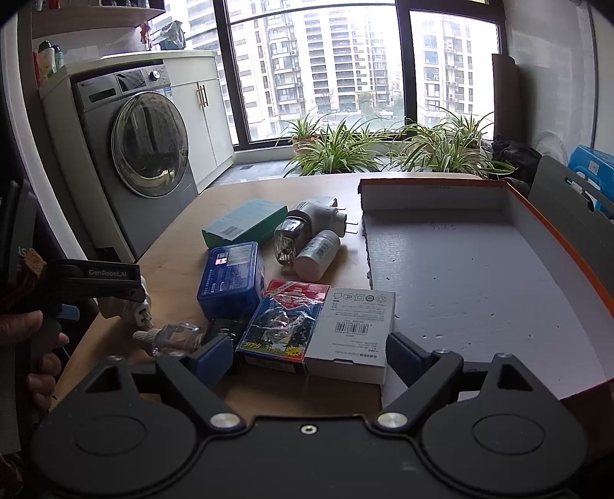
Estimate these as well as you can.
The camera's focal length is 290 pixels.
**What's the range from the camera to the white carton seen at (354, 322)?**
21.2 centimetres

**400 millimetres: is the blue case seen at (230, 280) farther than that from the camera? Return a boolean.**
False

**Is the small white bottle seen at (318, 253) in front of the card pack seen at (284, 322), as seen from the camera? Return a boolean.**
False

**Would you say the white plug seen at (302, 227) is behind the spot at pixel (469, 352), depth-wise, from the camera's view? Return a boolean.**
True

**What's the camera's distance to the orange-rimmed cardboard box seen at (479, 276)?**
26.5 centimetres

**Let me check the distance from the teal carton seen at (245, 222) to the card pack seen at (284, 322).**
17.3 centimetres

